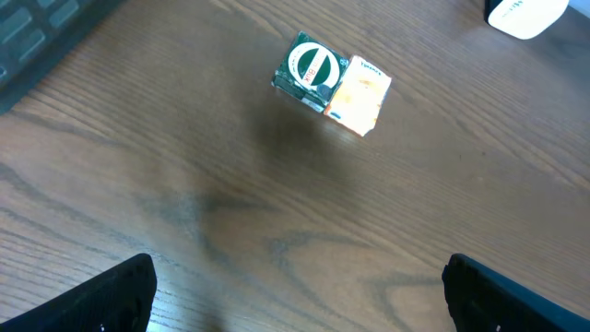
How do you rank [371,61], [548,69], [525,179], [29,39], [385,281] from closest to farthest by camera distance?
[29,39] < [385,281] < [371,61] < [525,179] < [548,69]

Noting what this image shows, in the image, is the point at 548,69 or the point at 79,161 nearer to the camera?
the point at 79,161

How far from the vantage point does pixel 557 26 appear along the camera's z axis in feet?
1.65

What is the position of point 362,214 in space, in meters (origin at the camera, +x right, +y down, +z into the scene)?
(0.069, 0.050, 0.313)

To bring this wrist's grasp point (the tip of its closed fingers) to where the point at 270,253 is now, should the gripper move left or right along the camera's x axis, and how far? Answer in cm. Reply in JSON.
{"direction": "left", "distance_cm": 2.3}

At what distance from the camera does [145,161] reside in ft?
0.86

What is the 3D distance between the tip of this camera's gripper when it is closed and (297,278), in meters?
0.20

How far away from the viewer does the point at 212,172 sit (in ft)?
0.91

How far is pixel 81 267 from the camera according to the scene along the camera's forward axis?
230 mm

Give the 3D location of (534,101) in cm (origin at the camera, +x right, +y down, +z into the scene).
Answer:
(35.2, -9.6, 43.9)

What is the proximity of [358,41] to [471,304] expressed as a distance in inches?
13.70

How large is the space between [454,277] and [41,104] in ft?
1.04

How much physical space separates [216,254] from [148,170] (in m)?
0.09

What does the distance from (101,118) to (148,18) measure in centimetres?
11.3

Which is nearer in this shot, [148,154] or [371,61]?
[148,154]

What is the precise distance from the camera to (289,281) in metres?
0.27

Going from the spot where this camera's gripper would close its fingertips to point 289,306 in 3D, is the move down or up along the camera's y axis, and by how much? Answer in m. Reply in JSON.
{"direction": "down", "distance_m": 0.092}

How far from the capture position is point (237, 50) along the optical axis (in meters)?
0.32

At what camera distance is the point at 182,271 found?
0.25 m

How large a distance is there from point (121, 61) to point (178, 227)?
164 millimetres

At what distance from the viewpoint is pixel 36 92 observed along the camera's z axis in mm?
250

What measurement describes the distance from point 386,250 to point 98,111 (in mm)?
305

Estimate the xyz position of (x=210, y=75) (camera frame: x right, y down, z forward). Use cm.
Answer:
(-8.7, -9.2, 30.0)

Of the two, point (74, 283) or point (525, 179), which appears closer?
point (74, 283)

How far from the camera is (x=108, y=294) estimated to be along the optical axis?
0.08 metres

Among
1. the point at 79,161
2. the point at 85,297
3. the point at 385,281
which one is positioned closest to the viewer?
the point at 85,297

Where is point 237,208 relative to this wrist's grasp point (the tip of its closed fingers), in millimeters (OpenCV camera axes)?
(-54, 5, 181)
